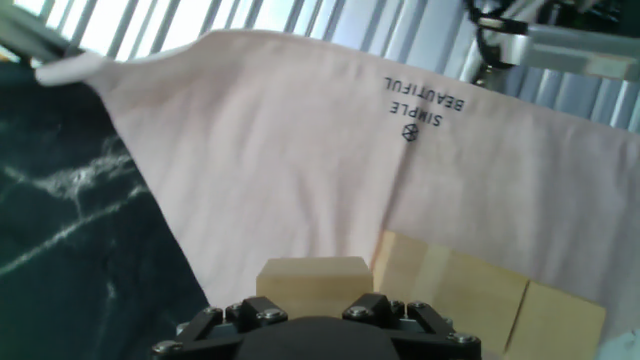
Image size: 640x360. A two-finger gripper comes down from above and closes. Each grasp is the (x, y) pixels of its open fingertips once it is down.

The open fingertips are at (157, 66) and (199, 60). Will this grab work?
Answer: No

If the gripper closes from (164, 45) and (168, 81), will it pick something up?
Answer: Yes

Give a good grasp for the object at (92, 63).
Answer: [[159, 44], [170, 85]]

